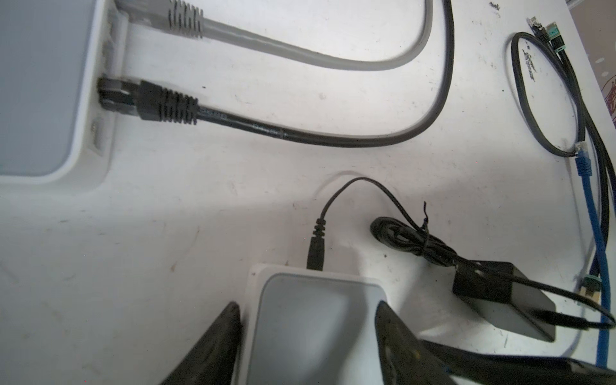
**Question:** How far off are the gripper fingertips from the power adapter @ column 510, row 303 in m? Return JSON.
**Answer:** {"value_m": 0.124}

